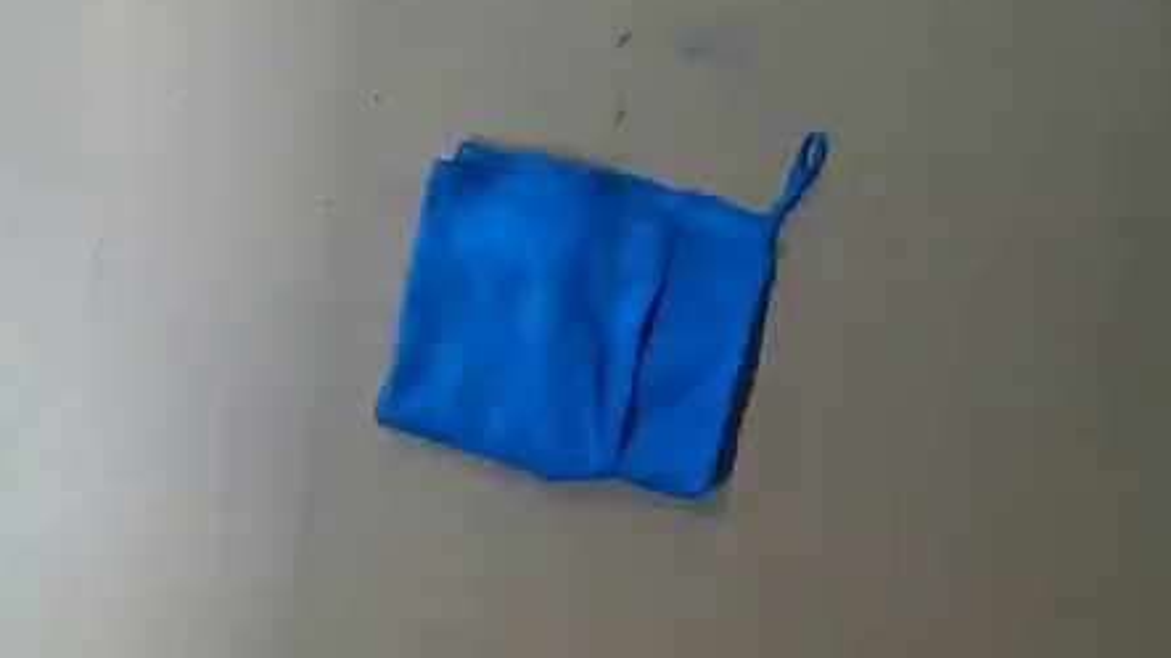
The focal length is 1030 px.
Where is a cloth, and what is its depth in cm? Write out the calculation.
Pixel: (582, 299)
Edges: (416, 244), (758, 322)
Span in pixels = sqrt((758 - 416)^2 + (322 - 244)^2) = 351 px
Physical span: about 16.8 cm
Distance from the camera = focal length * physical span / span in pixels = 1030 * 16.8 / 351 = 49.3 cm
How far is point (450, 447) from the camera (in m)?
0.514
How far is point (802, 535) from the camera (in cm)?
51.0
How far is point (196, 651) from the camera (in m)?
0.535
